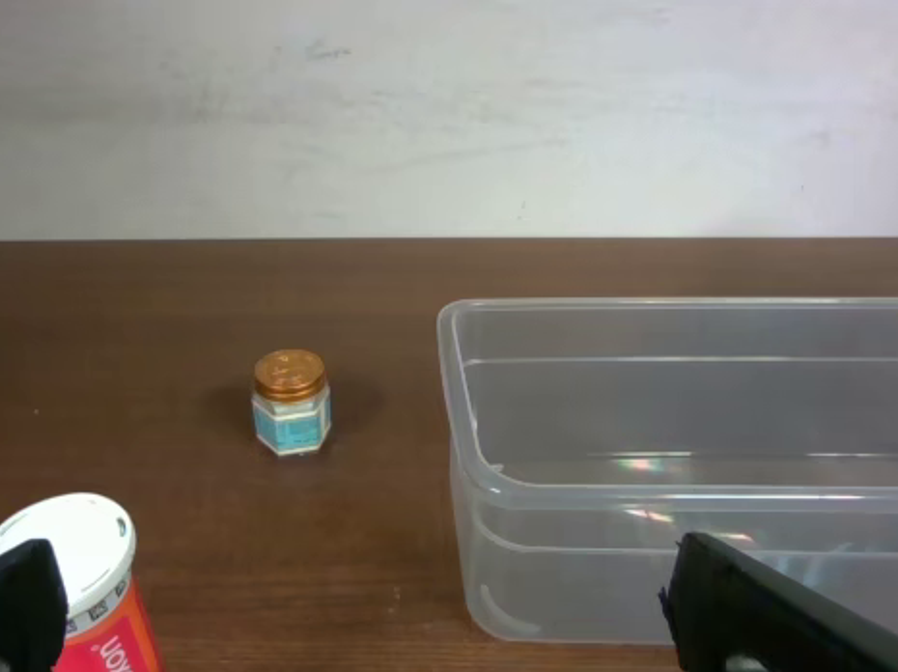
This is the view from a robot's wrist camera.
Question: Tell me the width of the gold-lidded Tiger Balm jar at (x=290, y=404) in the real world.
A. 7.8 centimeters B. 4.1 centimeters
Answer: B

